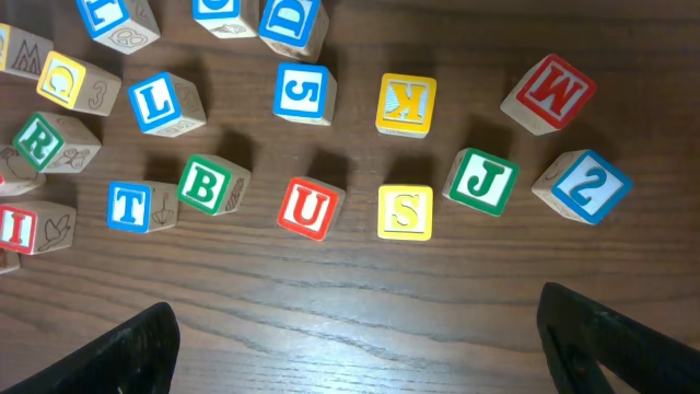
1. After a top-bottom mirror of this image, would the green-topped cube at (479, 184) sit in the left or right half?
right
2. If you covered the half of the photo that doesn't show the green-topped cube at (479, 184), which half would stay visible, right or left?
right
